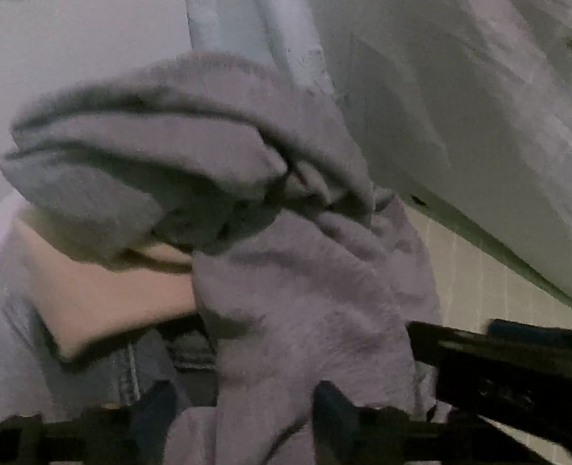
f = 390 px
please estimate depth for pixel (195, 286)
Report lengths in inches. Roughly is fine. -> Roughly 7 in.
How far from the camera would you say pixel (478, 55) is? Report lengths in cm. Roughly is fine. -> Roughly 35 cm.
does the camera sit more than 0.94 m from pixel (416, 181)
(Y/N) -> N.
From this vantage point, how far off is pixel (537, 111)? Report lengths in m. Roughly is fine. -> Roughly 0.34 m.
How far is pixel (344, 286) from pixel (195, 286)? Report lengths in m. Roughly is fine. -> Roughly 0.07 m.
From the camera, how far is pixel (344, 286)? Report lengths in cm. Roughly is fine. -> Roughly 18 cm.
